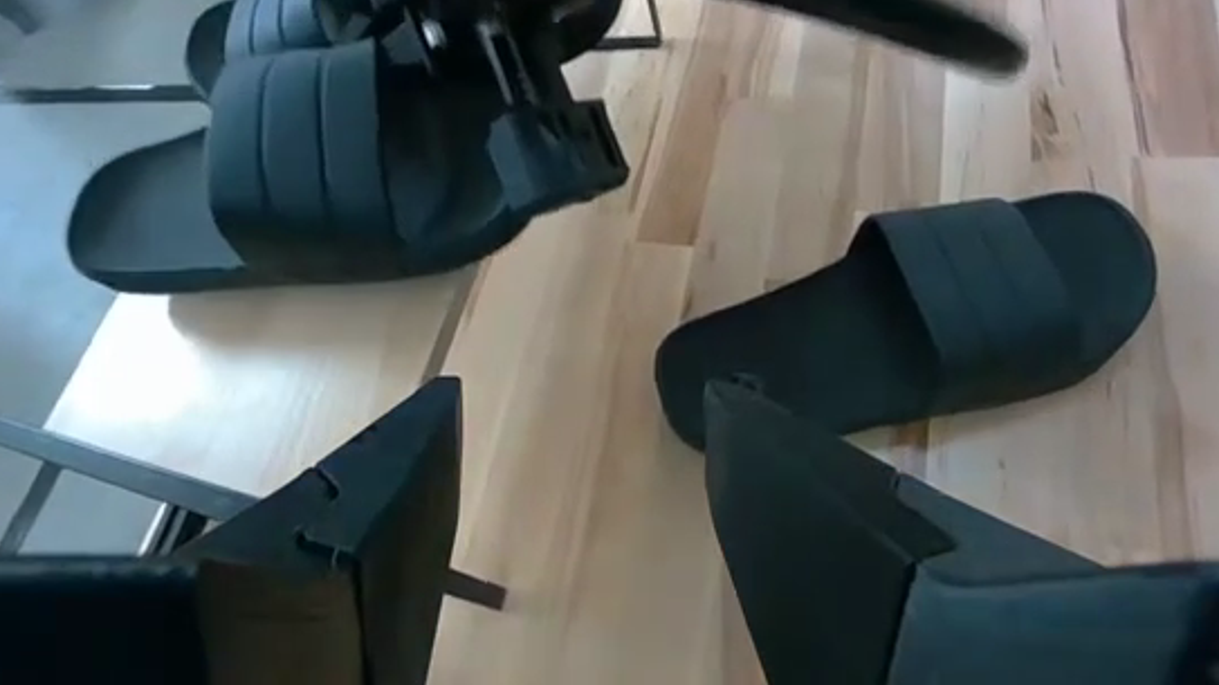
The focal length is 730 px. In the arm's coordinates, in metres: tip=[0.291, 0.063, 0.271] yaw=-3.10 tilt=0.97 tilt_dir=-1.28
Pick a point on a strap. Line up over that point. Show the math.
Strap: pixel (975, 263)
Going straight down, the gripper lands at: (764, 649)
Error right in the image ≈ 0.126 m
Error up in the image ≈ 0.151 m
Image right, in the arm's axes = (cos(yaw), sin(yaw)) = (cos(-3.10), sin(-3.10)) = (-0.999, -0.042)
Image up, in the arm's axes = (-sin(yaw), cos(yaw)) = (0.042, -0.999)
Move = error right × image right + error up × image up = 0.126 × (-0.999, -0.042) + 0.151 × (0.042, -0.999) = (-0.120, -0.156) m
Target = tip + move = (0.291, 0.063) + (-0.120, -0.156) = (0.171, -0.093) m
Length of the move = √((-0.120)² + (-0.156)²) = 0.197 m
Lined up already (within 0.02 m)? 0.197 ≥ 0.02, so no
